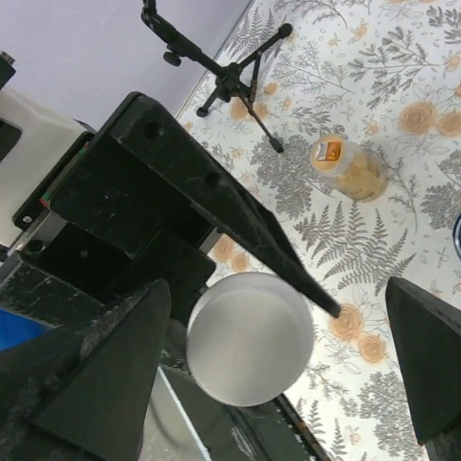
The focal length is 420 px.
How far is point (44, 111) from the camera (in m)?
0.166
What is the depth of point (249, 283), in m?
0.147
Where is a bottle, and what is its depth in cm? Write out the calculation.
Position in the image: (351, 168)
Edge pixels: (335, 188), (362, 148)
Size in the image = sqrt((362 - 335)^2 + (188 - 148)^2) = 48 px
Actual size ≈ 4.8 cm
Depth = focal length * actual size / size in the image = 420 * 4.8 / 48 = 42.0 cm
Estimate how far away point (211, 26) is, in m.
0.746
